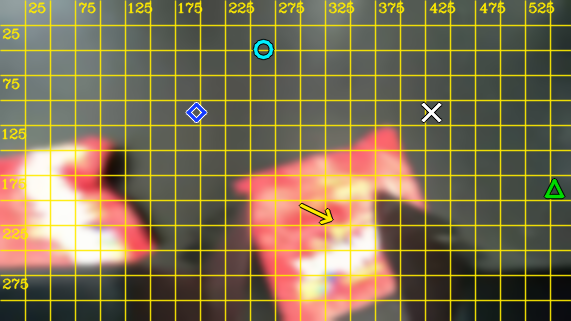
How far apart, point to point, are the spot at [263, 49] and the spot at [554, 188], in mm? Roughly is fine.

It's about 172 millimeters.

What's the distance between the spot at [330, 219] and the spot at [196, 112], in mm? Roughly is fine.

My estimate is 88 millimeters.

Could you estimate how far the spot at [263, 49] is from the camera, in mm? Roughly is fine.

Estimated at 161 millimeters.

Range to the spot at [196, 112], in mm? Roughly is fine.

Somewhere near 153 millimeters.

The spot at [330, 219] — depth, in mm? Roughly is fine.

134 millimeters or so.

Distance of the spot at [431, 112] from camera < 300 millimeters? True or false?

True.

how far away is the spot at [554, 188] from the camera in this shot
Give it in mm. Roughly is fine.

Close to 152 millimeters.

